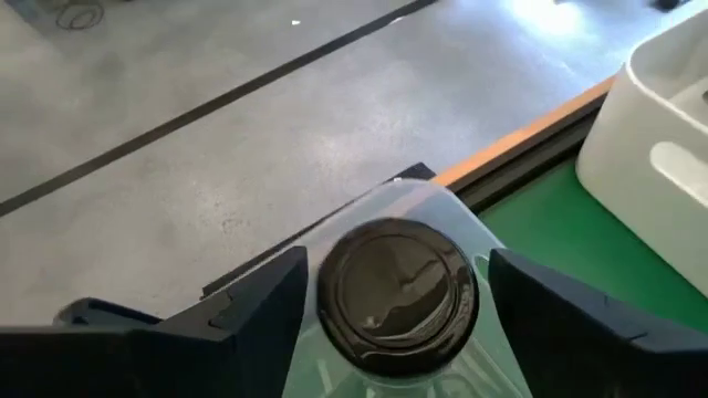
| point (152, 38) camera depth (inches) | 78.4 |
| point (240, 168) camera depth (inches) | 56.9 |
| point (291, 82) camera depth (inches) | 65.7 |
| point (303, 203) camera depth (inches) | 52.3 |
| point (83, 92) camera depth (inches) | 71.9 |
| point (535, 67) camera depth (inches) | 60.9 |
